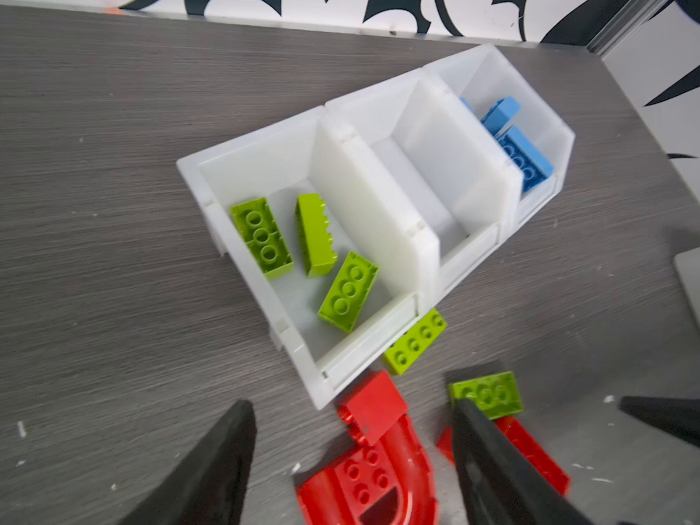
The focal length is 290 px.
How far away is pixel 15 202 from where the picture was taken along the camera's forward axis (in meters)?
0.232

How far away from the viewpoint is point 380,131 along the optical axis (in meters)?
0.323

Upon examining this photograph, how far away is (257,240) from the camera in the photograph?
25.2cm

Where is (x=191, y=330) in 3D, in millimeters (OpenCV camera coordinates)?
(-125, 49, 234)

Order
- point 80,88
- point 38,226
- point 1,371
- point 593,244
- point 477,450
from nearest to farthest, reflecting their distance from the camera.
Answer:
point 477,450 < point 1,371 < point 38,226 < point 80,88 < point 593,244

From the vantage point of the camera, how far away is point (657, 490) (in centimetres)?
29.0

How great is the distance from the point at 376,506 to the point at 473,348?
0.152 metres

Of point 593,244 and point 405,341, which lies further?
point 593,244

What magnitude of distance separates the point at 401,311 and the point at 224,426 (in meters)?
0.174

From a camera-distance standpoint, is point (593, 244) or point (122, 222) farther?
point (593, 244)

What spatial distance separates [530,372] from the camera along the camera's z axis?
298mm

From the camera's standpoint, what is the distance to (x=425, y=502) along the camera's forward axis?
224mm

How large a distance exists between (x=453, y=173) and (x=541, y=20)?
0.468 metres

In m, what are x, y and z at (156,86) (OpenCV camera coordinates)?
(-0.201, -0.171, 0.298)

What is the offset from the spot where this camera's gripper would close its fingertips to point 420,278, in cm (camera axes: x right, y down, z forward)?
(5.6, -3.6, 13.6)

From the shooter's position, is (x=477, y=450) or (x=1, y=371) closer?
(x=477, y=450)

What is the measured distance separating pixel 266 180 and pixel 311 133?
0.055 metres

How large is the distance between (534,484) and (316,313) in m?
0.208

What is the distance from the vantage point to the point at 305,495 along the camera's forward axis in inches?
8.11

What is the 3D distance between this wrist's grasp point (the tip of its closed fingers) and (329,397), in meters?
0.123

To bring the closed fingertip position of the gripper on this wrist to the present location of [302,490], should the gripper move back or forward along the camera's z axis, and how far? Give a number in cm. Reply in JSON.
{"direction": "forward", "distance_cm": 11.2}

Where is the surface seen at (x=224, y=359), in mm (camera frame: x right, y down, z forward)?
(-98, 71, 233)

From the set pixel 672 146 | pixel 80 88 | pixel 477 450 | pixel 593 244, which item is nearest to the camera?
pixel 477 450

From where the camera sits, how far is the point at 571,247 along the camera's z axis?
37.2cm

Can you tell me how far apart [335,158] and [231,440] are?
20.8 centimetres

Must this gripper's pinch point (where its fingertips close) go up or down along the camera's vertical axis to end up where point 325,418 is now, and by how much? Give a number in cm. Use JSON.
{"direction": "down", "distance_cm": 6.8}

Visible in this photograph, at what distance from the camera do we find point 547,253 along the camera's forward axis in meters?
0.357
